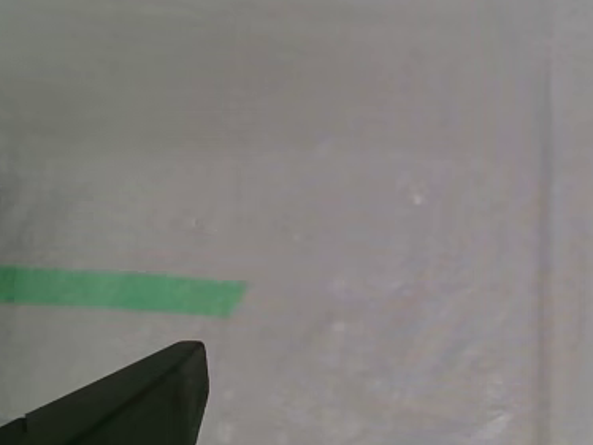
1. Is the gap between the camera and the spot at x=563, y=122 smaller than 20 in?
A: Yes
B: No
A
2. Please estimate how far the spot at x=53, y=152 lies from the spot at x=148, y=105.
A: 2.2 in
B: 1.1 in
A
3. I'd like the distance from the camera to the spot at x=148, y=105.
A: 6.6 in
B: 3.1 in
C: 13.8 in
C
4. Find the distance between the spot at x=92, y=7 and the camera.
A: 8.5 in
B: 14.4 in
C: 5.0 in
B
